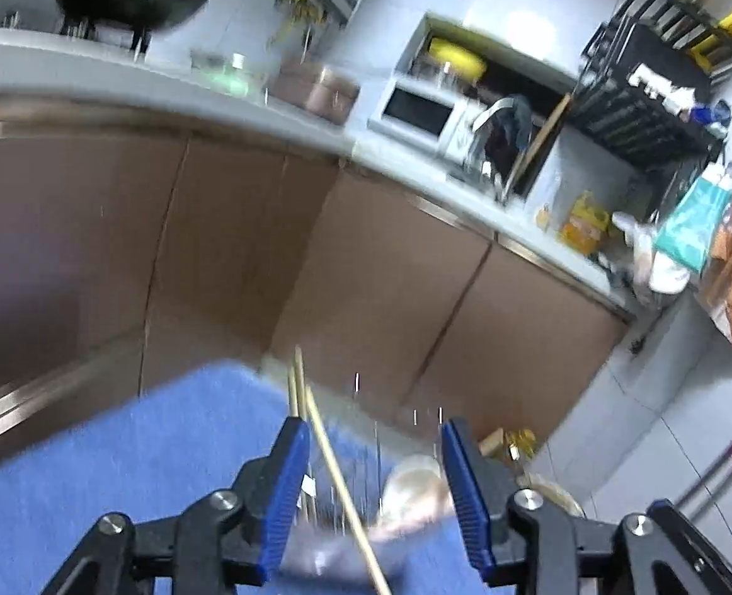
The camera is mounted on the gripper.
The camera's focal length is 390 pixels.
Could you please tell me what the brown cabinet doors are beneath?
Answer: The light-coloured countertop.
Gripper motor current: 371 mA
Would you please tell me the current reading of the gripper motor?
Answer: 371 mA
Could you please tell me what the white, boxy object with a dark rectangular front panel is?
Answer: It appears to be a microwave oven.
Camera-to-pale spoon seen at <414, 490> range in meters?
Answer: 0.285
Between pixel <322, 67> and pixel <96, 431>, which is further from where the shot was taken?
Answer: pixel <322, 67>
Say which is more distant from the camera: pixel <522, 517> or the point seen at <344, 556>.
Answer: point seen at <344, 556>
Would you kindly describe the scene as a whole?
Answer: This is a tilted, somewhat blurry view of a kitchen, with brown cabinets, a pale counter and various kitchen items along it. In the foreground, two dark gripper fingers are in front of a blue surface, with thin sticks and other items between them. A dark rack and some hanging bags can be seen on the right.
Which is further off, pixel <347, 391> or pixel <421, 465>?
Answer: pixel <347, 391>
